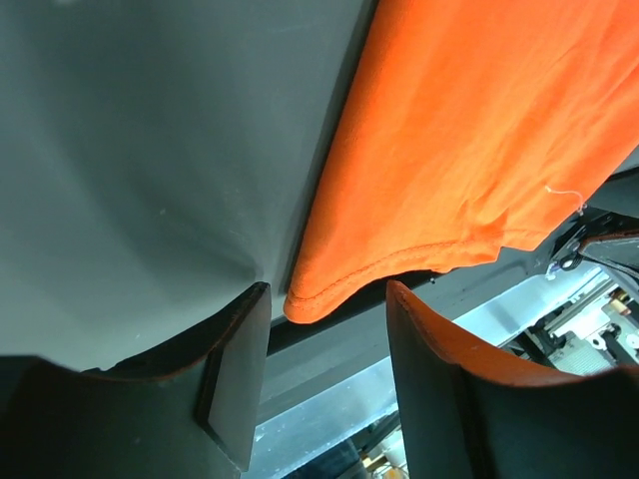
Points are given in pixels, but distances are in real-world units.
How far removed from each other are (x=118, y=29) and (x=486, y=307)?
43.5 centimetres

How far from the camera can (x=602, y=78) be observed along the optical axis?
0.149 meters

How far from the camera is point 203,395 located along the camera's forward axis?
71mm

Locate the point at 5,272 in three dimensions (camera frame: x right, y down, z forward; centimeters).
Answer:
(-7.5, 0.8, 9.1)

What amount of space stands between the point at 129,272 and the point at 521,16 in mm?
133

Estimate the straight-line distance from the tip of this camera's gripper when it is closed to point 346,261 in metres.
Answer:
0.016

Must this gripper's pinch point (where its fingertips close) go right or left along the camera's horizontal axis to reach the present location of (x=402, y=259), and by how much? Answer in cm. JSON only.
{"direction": "right", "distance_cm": 3.7}

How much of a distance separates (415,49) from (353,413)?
498 millimetres

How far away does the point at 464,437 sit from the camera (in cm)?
6.1

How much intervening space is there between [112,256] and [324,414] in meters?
0.361

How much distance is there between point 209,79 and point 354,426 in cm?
64.0

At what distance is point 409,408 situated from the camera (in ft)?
0.336

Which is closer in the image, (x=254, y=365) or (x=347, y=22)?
(x=347, y=22)

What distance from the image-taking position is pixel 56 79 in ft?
0.219

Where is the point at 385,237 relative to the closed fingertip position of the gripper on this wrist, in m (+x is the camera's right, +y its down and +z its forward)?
(0.025, -0.020, 0.016)

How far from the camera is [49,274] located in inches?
3.87

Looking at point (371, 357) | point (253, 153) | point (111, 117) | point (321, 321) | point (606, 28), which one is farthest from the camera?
point (371, 357)

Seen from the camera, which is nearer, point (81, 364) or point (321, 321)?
point (81, 364)

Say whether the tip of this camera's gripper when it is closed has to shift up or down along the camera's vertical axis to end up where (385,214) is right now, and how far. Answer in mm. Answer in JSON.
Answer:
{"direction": "up", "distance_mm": 29}

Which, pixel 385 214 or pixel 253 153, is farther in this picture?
pixel 385 214

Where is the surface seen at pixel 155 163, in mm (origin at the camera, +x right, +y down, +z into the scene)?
(-39, -18, 89)

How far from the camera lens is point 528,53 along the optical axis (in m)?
0.122

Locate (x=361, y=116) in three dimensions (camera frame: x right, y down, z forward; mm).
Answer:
(10, -33, 104)

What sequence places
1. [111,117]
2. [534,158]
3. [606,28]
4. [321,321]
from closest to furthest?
[111,117], [606,28], [534,158], [321,321]

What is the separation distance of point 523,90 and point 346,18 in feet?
0.271

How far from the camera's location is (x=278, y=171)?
113 mm

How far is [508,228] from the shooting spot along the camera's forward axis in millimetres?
227
